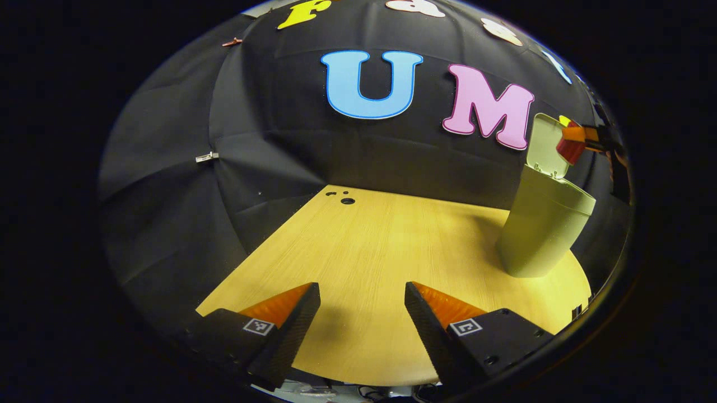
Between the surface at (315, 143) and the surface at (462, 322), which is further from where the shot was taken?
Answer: It would be the surface at (315, 143).
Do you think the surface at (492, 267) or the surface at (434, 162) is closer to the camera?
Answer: The surface at (492, 267), by the look of it.
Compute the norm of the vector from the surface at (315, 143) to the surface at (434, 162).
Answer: They're about 452 millimeters apart.
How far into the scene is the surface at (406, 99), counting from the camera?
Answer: Around 462 millimeters.
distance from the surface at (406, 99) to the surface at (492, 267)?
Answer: About 620 millimeters apart.
